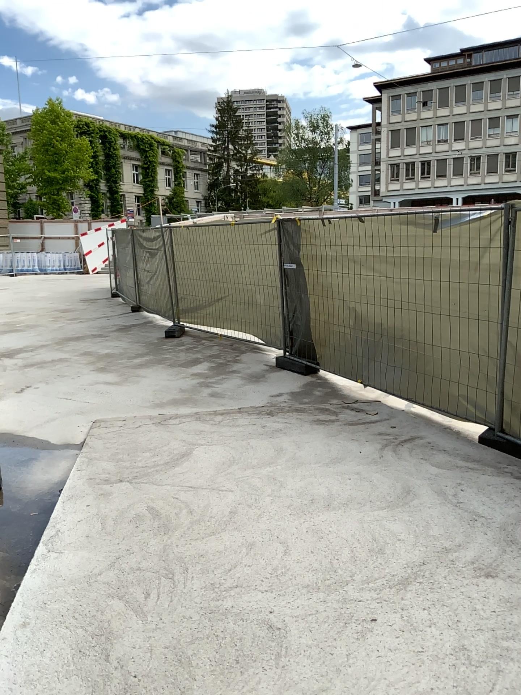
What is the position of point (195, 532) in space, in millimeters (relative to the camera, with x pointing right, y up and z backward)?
(-367, -1033, -3201)

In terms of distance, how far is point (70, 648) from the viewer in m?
2.23

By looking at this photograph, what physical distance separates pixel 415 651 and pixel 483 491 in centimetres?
172

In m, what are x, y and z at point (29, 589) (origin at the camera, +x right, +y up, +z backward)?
(-1.07, -1.12, -2.66)

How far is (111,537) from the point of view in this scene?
10.4 feet

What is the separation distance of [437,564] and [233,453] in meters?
2.06

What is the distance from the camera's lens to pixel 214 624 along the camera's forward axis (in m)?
2.36

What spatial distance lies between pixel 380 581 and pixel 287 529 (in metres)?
0.68

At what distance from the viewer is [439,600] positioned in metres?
2.51

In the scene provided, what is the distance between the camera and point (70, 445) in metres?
4.81

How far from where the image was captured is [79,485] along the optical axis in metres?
3.95

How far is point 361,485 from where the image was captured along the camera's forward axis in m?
3.82

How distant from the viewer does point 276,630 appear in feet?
7.62

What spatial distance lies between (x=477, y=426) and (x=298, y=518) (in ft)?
7.71

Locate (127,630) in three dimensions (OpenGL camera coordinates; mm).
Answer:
(-543, -1151, -2340)

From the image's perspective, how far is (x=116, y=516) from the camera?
11.3 feet
